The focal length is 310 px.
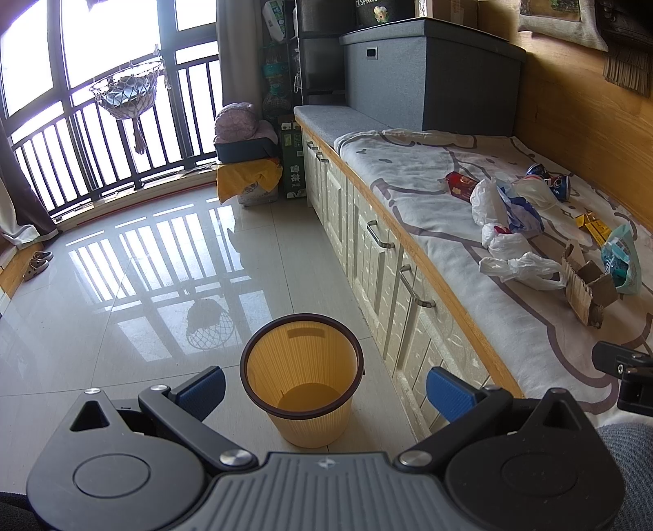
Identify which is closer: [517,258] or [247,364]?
[517,258]

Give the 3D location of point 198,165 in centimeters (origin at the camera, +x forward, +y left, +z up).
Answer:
(196.2, 94.2, 98.4)

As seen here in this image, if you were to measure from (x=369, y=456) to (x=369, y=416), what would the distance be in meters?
0.756

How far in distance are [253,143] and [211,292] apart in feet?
2.618

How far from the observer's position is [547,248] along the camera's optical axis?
360mm

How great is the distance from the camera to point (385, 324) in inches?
29.14

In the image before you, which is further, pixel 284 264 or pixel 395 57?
pixel 284 264

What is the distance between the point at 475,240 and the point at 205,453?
396 millimetres

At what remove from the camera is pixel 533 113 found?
2.082 feet

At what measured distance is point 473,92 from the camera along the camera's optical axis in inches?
24.88

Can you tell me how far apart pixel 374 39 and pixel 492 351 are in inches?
40.81

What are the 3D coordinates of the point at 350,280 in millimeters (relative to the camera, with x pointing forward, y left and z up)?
(1027, -82, 60)

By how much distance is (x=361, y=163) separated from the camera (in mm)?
573

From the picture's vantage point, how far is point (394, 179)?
1.647 feet

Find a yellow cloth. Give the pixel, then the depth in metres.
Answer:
[249, 175], 1.448 metres

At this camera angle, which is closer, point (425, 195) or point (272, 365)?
point (425, 195)

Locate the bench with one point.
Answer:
(412, 261)

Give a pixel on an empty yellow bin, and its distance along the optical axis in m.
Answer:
(302,380), 0.808 m

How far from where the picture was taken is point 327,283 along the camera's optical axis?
115.0 centimetres

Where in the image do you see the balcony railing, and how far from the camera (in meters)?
(102,135), 1.515 meters

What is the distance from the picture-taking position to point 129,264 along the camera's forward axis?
133.9 centimetres
